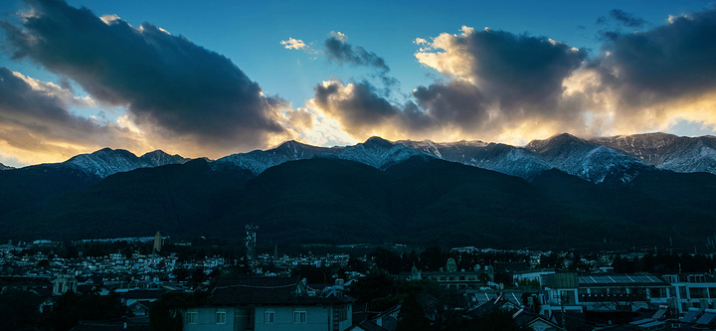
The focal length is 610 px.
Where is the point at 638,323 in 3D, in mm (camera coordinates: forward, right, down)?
(46094, 21095, 11873)

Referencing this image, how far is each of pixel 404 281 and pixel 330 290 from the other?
8.56m

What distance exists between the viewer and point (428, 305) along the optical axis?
5138cm

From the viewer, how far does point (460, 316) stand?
48.9m

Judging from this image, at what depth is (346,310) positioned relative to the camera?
45.5 meters

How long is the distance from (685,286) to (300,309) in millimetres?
51551

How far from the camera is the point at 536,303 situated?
55469 millimetres

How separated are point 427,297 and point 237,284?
1647cm

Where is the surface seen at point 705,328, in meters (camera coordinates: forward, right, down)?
(41.22, 23.34, 10.95)

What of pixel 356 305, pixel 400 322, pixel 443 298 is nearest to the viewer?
pixel 400 322

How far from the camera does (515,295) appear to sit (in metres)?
73.9

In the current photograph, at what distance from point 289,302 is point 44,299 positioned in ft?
171

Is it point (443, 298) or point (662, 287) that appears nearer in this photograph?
point (443, 298)

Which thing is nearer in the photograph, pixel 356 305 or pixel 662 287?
pixel 356 305

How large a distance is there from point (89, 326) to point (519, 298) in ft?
154

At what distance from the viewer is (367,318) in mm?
49094

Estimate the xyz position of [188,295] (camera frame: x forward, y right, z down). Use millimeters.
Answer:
(44125, -12188, 9364)

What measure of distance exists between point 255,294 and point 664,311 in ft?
119

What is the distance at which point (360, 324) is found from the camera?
41.2m

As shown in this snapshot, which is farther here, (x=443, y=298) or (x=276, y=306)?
(x=443, y=298)

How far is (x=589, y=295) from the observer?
70.1 metres

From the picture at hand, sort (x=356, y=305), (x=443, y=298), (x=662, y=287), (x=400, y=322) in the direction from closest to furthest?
(x=400, y=322) → (x=443, y=298) → (x=356, y=305) → (x=662, y=287)

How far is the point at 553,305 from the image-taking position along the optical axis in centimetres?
5912
